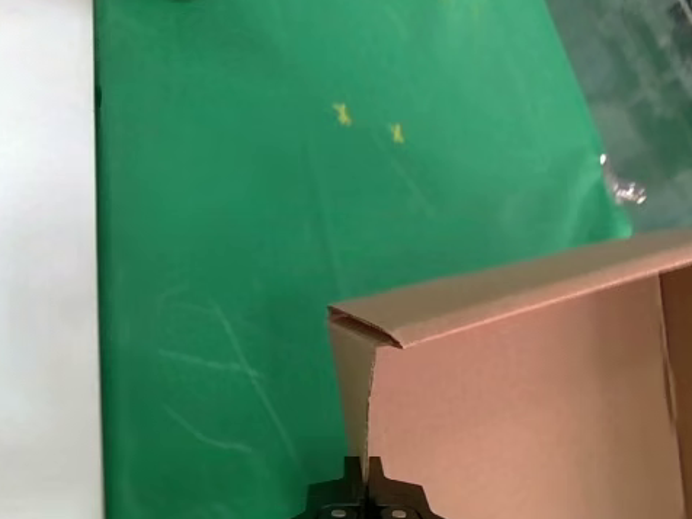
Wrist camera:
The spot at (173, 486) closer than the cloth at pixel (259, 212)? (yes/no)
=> yes
